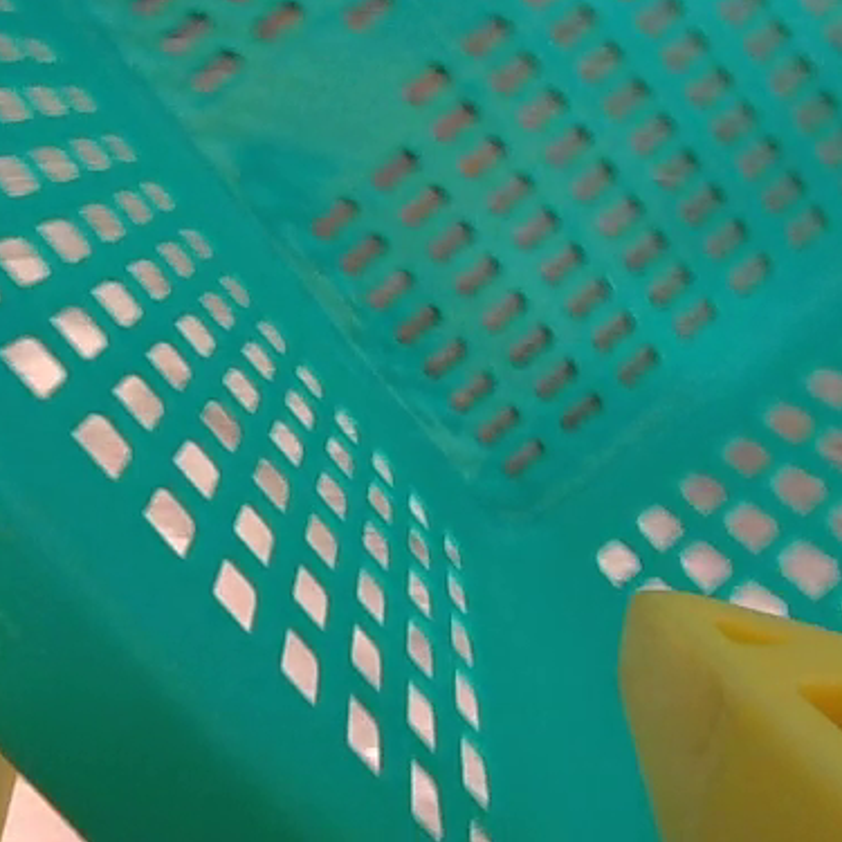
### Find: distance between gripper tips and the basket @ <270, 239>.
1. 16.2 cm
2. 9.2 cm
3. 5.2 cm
2.

